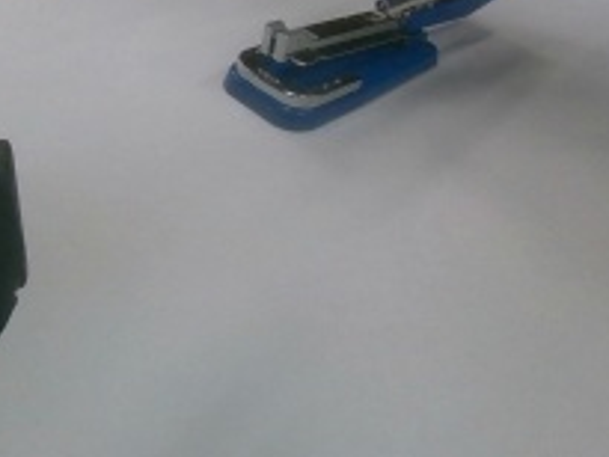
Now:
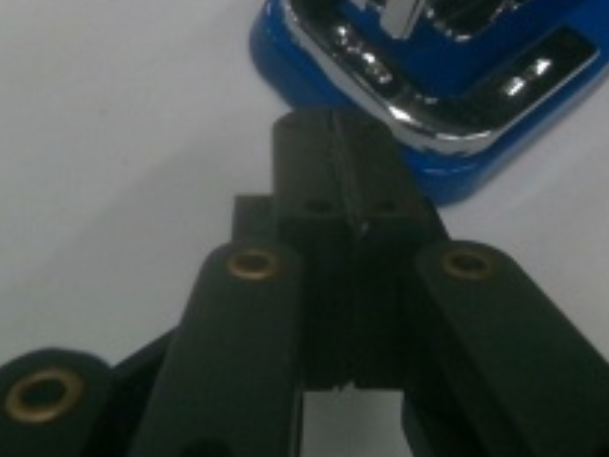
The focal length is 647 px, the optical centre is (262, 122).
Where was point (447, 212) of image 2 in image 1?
[305, 133]
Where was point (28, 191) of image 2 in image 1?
[139, 120]
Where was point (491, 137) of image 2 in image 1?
[318, 100]
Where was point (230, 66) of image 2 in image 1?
[215, 90]
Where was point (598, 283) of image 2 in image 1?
[364, 154]
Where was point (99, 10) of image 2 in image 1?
[159, 72]
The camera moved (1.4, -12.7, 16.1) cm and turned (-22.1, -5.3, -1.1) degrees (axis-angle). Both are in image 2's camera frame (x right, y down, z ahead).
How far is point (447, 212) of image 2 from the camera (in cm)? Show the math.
In image 1: (305, 133)
Lens distortion: small
Without the rotation = (305, 133) rotated by (22.1, 5.3, 1.1) degrees = (374, -128)
Parallax in y = -128 − 212 = -340 px
Pixels from centre = -128 − 122 = -250 px
Depth = (focal length × move down − pixels from centre × move ahead) / parallax = (647 × (-12.7) − (-250) × 16.1) / (-340) = (-8216.9 − (-4025)) / (-340) = -4191.9 / (-340) = 12.3 cm
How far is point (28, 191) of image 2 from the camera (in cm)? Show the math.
In image 1: (139, 120)
Lens distortion: small
Without the rotation = (139, 120) rotated by (22.1, 5.3, 1.1) degrees = (196, -143)
Parallax in y = -143 − 191 = -334 px
Pixels from centre = -143 − 122 = -265 px
Depth = (focal length × move down − pixels from centre × move ahead) / parallax = (647 × (-12.7) − (-265) × 16.1) / (-334) = (-8216.9 − (-4266.5)) / (-334) = -3950.4 / (-334) = 11.8 cm
